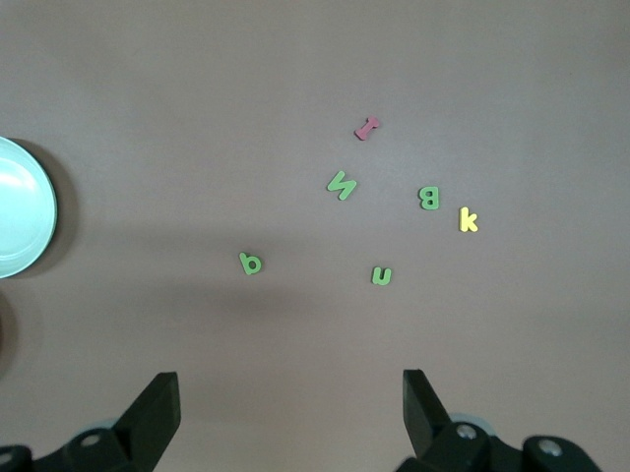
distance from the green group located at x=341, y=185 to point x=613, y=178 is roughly 14.6 inches
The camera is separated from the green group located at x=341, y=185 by 20.4 inches.
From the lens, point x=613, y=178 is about 20.2 inches away.
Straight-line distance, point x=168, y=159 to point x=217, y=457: 17.4 inches.
